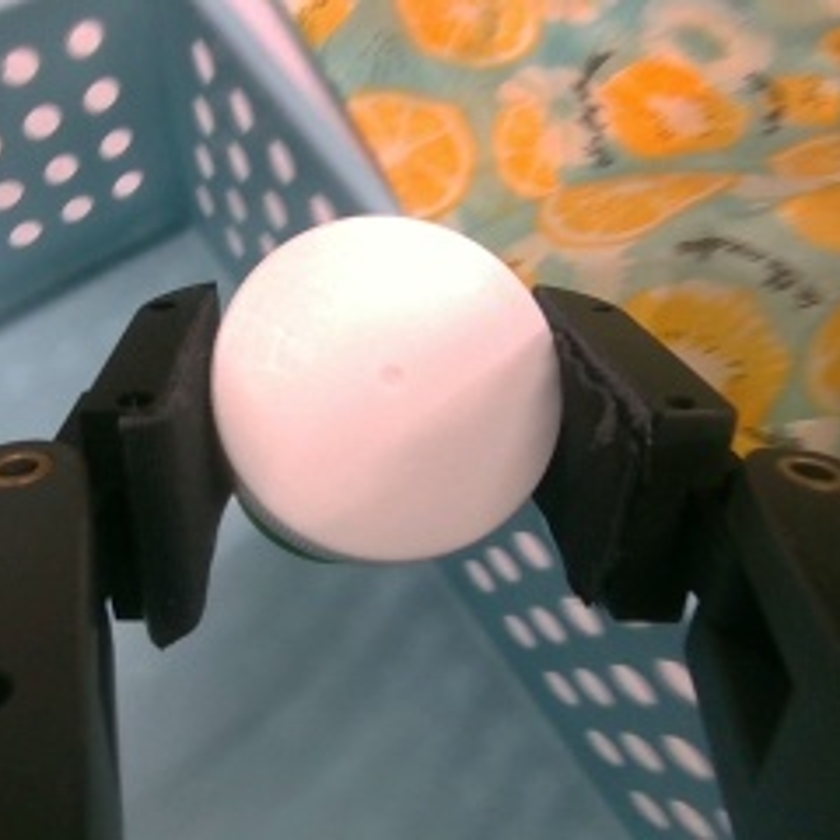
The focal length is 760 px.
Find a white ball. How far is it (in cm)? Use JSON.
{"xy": [386, 365], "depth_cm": 7.9}
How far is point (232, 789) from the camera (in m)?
0.176
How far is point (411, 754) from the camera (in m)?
0.182
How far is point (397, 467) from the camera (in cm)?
7.8
